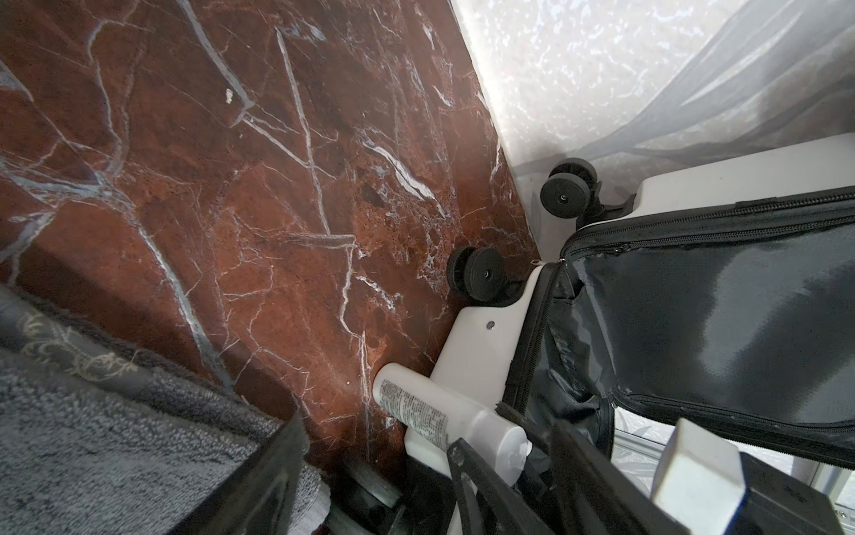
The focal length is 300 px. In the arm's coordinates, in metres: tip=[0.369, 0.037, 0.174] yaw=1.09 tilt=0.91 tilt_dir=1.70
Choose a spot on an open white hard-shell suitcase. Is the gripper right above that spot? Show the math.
Open white hard-shell suitcase: at (477, 352)
Spot straight below the gripper: (248, 347)
Error right in the picture ≈ 0.186 m
Error up in the picture ≈ -0.029 m
Picture right, in the arm's axes = (cos(yaw), sin(yaw)) = (cos(1.09), sin(1.09)) = (0.462, 0.887)
Picture up, in the arm's axes = (-sin(yaw), cos(yaw)) = (-0.887, 0.462)
Move = error right × picture right + error up × picture up = 0.186 × (0.462, 0.887) + (-0.029) × (-0.887, 0.462) = (0.112, 0.152) m
New position = tip + move = (0.369, 0.037) + (0.112, 0.152) = (0.481, 0.189) m
Distance to move = √(0.112² + 0.152²) = 0.189 m
Lined up (within 0.02 m)? 0.189 ≥ 0.02, so no
